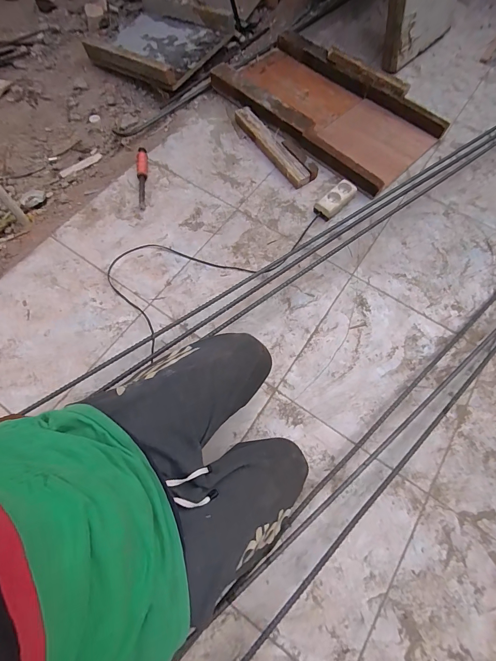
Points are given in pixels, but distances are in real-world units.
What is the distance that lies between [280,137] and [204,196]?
1.081 feet

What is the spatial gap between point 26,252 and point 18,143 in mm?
564

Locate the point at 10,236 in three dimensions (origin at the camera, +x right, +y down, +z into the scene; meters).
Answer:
(-0.724, -0.287, 0.994)

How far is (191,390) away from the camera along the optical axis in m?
0.531

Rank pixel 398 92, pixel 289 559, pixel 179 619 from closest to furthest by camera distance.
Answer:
pixel 179 619, pixel 289 559, pixel 398 92

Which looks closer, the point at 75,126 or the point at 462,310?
the point at 462,310

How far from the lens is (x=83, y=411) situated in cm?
46.8

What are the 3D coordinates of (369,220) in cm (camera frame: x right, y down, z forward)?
(33.2, -30.0, 88.7)

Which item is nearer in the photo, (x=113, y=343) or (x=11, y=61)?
(x=113, y=343)

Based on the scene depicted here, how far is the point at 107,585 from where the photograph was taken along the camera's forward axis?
1.080 feet

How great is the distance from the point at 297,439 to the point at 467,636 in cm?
47.1

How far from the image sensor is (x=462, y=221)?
1011 mm

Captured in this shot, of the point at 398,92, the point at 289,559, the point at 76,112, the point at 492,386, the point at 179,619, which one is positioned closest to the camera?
the point at 179,619

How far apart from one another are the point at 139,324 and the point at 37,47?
1.517m

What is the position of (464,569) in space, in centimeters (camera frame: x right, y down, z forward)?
(44.4, 49.1, 66.7)

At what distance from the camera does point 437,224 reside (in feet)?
3.270

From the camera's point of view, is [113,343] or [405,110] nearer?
[113,343]

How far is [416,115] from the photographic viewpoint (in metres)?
1.131

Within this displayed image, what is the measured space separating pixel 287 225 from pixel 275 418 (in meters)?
0.567

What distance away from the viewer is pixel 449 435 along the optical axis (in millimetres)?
762

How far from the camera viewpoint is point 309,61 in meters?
1.208

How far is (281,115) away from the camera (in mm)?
1070

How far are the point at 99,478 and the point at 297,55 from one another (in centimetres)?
152.2
